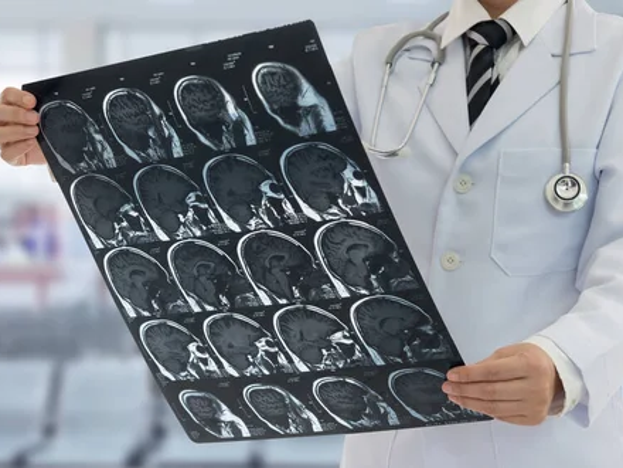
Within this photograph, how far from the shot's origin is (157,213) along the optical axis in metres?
1.02

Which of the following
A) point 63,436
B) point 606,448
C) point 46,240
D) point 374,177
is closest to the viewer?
point 374,177

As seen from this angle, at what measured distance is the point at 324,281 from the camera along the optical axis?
961 mm

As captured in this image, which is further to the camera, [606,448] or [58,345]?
[58,345]

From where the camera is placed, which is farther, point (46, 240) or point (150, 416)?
point (46, 240)

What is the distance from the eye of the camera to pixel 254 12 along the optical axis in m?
8.46

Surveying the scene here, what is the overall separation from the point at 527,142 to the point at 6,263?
825 centimetres

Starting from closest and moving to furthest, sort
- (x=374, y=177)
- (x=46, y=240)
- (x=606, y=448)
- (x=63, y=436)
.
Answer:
(x=374, y=177) → (x=606, y=448) → (x=63, y=436) → (x=46, y=240)

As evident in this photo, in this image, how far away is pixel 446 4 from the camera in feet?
25.9

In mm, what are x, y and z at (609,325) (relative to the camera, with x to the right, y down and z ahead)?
(265, 81, 928)

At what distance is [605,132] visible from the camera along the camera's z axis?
105 centimetres

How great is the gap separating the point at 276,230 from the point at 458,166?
9.2 inches

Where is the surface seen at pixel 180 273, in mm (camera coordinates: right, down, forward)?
(-132, 39, 1036)

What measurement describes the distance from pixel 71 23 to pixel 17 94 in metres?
7.90

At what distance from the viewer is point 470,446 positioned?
1069mm

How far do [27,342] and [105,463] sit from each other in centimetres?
170

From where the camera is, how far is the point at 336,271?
0.95m

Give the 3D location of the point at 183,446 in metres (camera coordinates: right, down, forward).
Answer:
(-0.78, 1.30, 6.31)

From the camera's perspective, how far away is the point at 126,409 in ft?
22.0

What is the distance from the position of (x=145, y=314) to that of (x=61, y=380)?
20.2ft

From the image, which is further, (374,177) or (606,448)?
(606,448)

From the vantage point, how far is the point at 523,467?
1.05 meters

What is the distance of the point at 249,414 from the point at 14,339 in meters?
6.78
